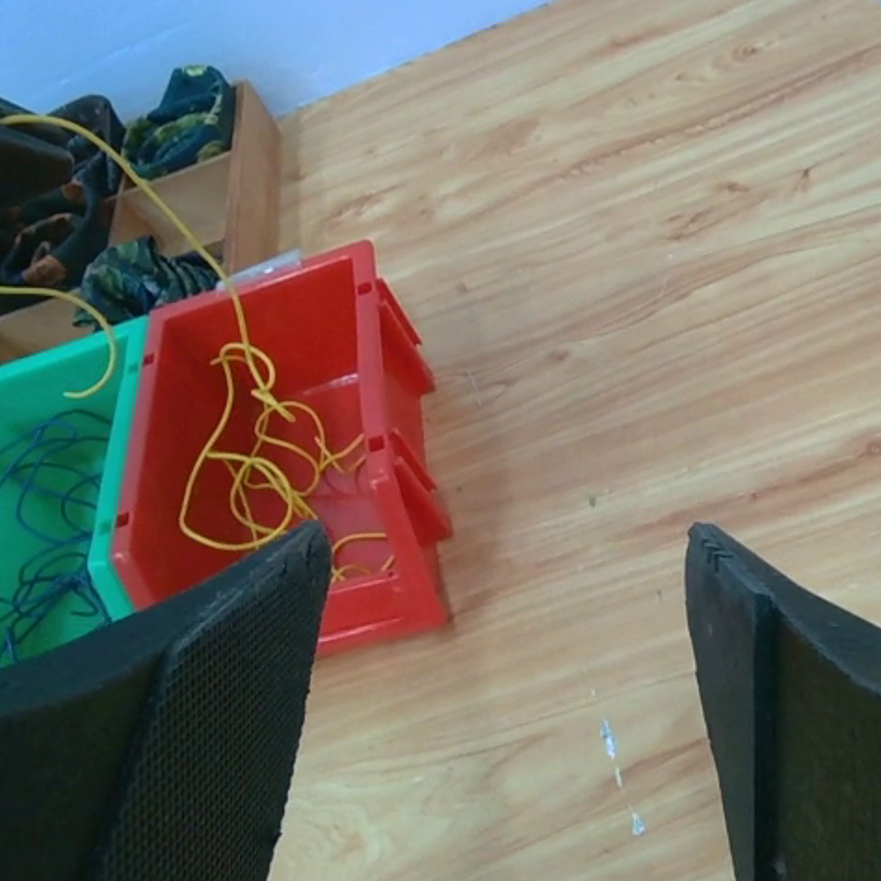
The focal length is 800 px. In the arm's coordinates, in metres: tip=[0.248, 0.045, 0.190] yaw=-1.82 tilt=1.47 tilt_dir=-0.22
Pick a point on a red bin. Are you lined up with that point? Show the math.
Red bin: at (331, 329)
Spot straight below the gripper: (663, 764)
Gap right in the picture ≈ -0.148 m
Gap up in the picture ≈ 0.212 m
Picture right, in the arm's axes = (cos(yaw), sin(yaw)) = (cos(-1.82), sin(-1.82)) = (-0.247, -0.969)
Picture up, in the arm's axes = (-sin(yaw), cos(yaw)) = (0.969, -0.247)
Move = gap right * picture right + gap up * picture up = -0.148 * (-0.247, -0.969) + 0.212 * (0.969, -0.247) = (0.242, 0.091) m
Target = tip + move = (0.248, 0.045) + (0.242, 0.091) = (0.490, 0.136) m
Length of the move = sqrt(0.242^2 + 0.091^2) = 0.259 m
Lined up (within 0.02 m)? 0.259 >= 0.02, so no
